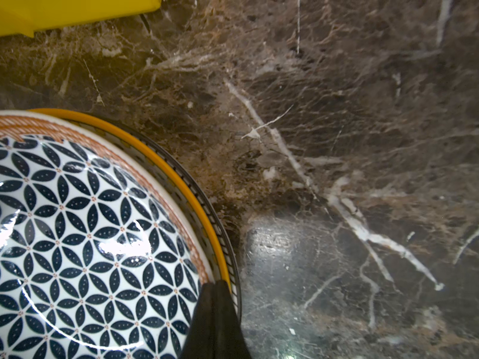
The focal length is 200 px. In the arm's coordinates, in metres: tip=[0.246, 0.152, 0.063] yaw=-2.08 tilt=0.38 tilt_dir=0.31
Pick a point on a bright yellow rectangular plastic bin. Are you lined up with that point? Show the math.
Bright yellow rectangular plastic bin: pixel (14, 13)
Spot straight below the gripper: (234, 235)
Gap right in the image ≈ -0.132 m
Gap up in the image ≈ 0.135 m
Image right, in the arm's axes = (cos(yaw), sin(yaw)) = (cos(-2.08), sin(-2.08)) = (-0.487, -0.873)
Image up, in the arm's axes = (-sin(yaw), cos(yaw)) = (0.873, -0.487)
Move = gap right * image right + gap up * image up = -0.132 * (-0.487, -0.873) + 0.135 * (0.873, -0.487) = (0.182, 0.049) m
Target = tip + move = (0.246, 0.152) + (0.182, 0.049) = (0.428, 0.201) m
Distance to move = sqrt(0.182^2 + 0.049^2) = 0.188 m
Lined up (within 0.02 m)? 0.188 >= 0.02, so no
